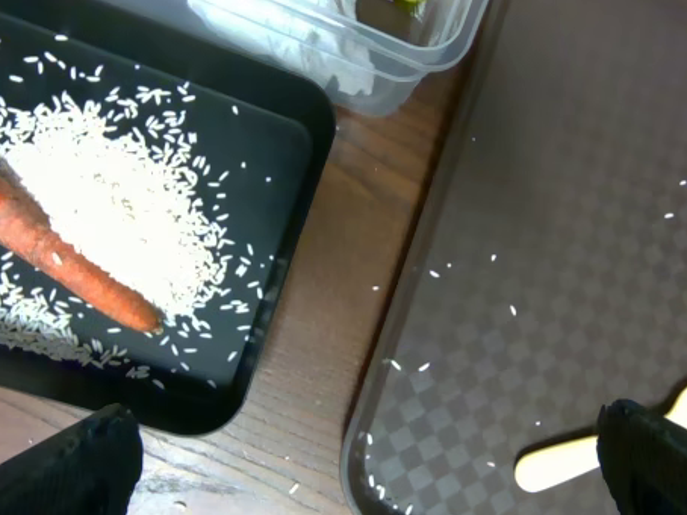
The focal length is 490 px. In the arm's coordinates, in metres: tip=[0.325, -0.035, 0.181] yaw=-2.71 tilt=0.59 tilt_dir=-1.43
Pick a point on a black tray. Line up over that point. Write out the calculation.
Black tray: at (259, 111)
Going straight down, the gripper lands at: (299, 348)
Offset right in the picture ≈ -0.027 m
Offset up in the picture ≈ 0.136 m
Picture right, in the arm's axes = (cos(yaw), sin(yaw)) = (cos(-2.71), sin(-2.71)) = (-0.908, -0.418)
Picture up, in the arm's axes = (-sin(yaw), cos(yaw)) = (0.418, -0.908)
Move = offset right × picture right + offset up × picture up = -0.027 × (-0.908, -0.418) + 0.136 × (0.418, -0.908) = (0.081, -0.112) m
Goal = tip + move = (0.325, -0.035) + (0.081, -0.112) = (0.406, -0.147) m
Length of the move = √(0.081² + (-0.112)²) = 0.138 m
Lined up to begin with (within 0.02 m)? 0.138 ≥ 0.02, so no
